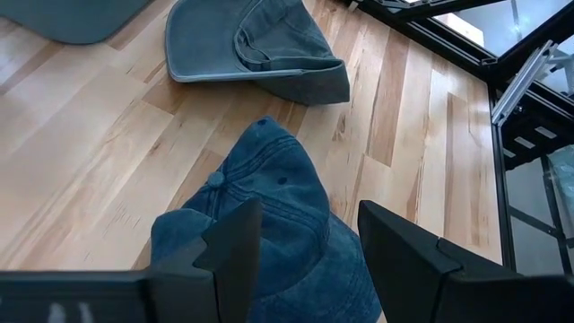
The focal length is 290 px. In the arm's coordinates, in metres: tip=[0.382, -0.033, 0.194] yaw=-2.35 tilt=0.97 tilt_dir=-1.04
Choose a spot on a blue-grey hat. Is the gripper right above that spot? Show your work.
Blue-grey hat: pixel (238, 39)
Where the gripper would land: (226, 293)
Gap right in the image ≈ -0.029 m, ignoring height (the point only appears right of the landing spot because of the viewpoint)
Gap up in the image ≈ 0.284 m
Image right, in the arm's axes = (cos(yaw), sin(yaw)) = (cos(-2.35), sin(-2.35)) = (-0.703, -0.711)
Image up, in the arm's axes = (-sin(yaw), cos(yaw)) = (0.711, -0.703)
Move = gap right · image right + gap up · image up = -0.029 · (-0.703, -0.711) + 0.284 · (0.711, -0.703) = (0.222, -0.179) m
Goal = tip + move = (0.382, -0.033) + (0.222, -0.179) = (0.604, -0.212) m
Distance to move = √(0.222² + (-0.179)²) = 0.285 m
Lined up (within 0.02 m)? 0.285 ≥ 0.02, so no
